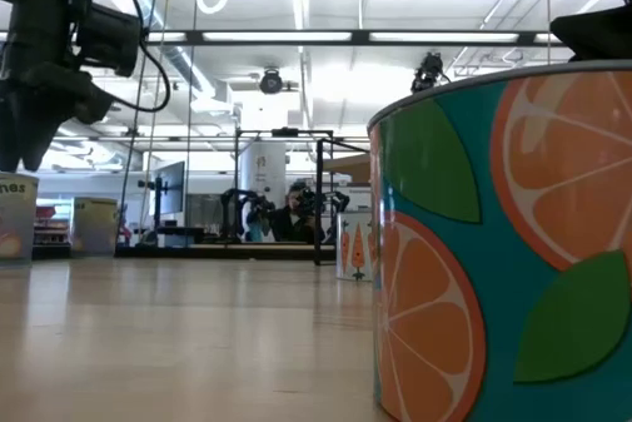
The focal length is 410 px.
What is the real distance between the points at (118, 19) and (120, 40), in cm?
3.3
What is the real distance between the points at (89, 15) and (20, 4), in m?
0.067
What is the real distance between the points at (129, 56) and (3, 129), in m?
0.165
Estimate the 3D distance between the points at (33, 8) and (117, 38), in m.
0.086
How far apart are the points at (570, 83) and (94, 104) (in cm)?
56.2
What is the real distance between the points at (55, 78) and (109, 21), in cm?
13.8
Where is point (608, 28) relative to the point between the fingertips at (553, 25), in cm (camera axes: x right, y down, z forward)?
4.2, 0.8, -1.4
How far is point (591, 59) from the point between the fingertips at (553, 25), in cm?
5.1
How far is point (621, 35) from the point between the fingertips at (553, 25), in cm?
5.5
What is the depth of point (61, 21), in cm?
47.1
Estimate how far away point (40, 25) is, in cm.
45.1
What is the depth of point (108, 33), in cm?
49.1
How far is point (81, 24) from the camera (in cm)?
48.5
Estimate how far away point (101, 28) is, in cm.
48.7
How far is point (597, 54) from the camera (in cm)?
39.0
